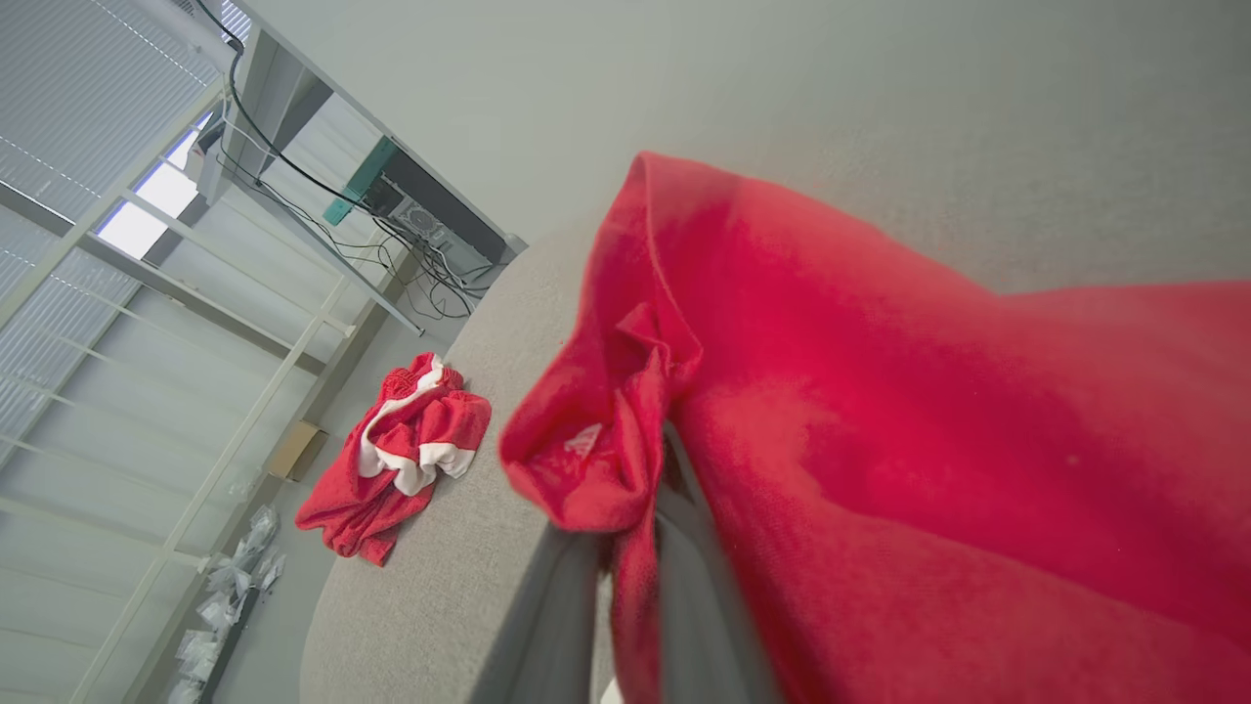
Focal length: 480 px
would the red garment @ [418, 433] be more than 86 millimeters across
[A] No
[B] Yes
[A] No
What's the end-to-end length of the red garment @ [418, 433]?
[A] 148 millimeters
[B] 90 millimeters
[A] 148 millimeters
Depth reading at the red garment @ [418, 433]?
[A] 193 millimeters
[B] 307 millimeters
[C] 487 millimeters
[B] 307 millimeters
